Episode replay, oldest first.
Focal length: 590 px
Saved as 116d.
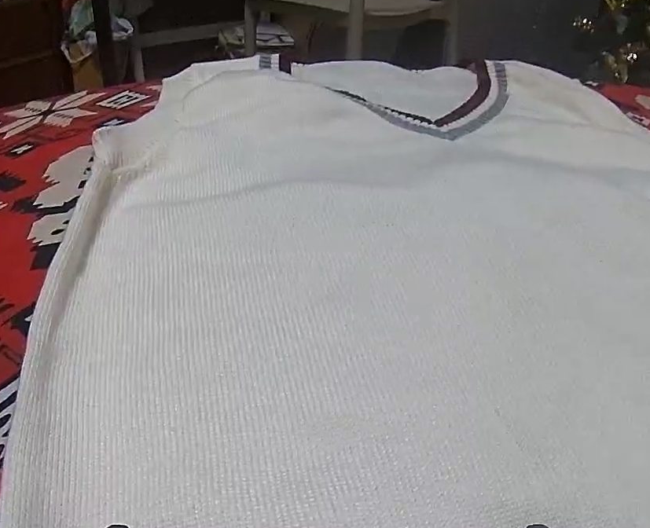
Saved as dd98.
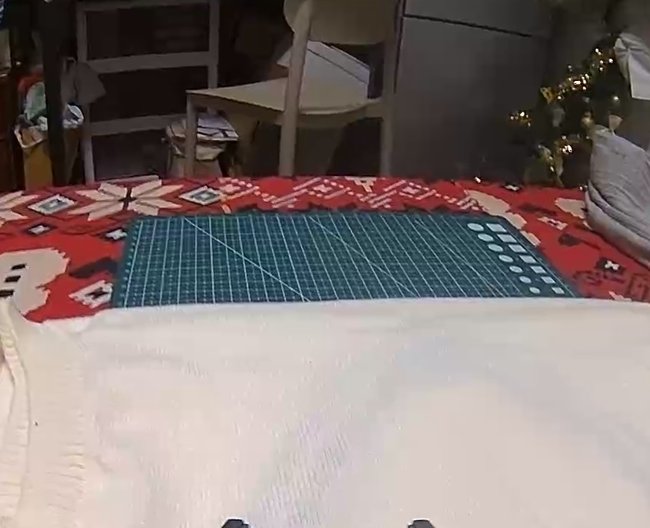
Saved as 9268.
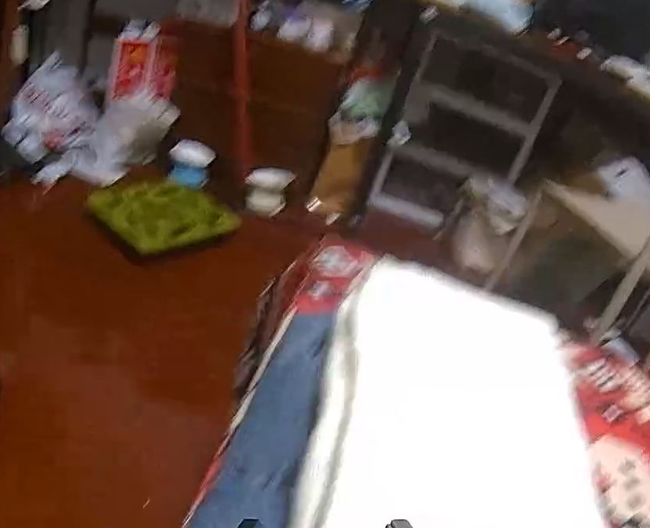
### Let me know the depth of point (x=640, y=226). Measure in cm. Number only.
131.5

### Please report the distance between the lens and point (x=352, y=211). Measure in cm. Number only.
173.0

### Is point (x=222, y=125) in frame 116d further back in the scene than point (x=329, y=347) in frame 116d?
Yes.

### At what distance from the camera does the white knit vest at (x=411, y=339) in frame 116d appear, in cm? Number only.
20.2

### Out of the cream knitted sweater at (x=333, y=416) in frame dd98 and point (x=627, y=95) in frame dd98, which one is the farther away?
point (x=627, y=95) in frame dd98

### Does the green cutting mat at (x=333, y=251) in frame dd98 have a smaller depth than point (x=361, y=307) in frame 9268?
No.

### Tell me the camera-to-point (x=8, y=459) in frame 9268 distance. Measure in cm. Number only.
77.4

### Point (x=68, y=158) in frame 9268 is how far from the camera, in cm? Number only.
167.7

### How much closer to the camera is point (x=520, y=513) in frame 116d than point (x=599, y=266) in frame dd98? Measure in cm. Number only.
27.4

